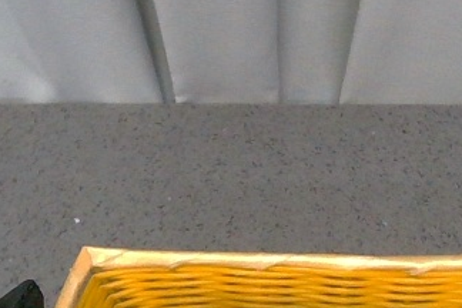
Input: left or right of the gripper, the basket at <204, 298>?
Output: Left.
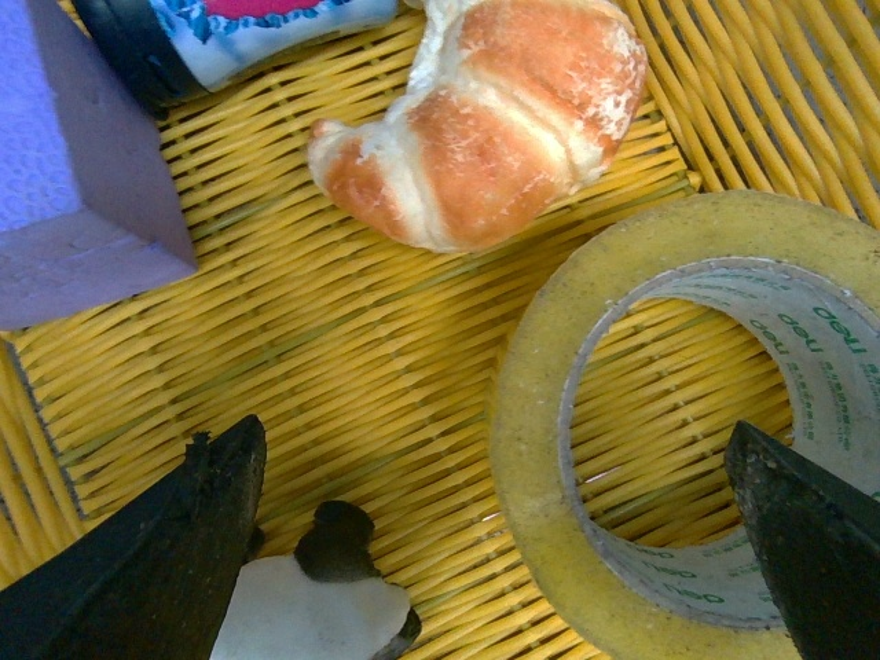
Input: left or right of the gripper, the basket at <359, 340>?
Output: Left.
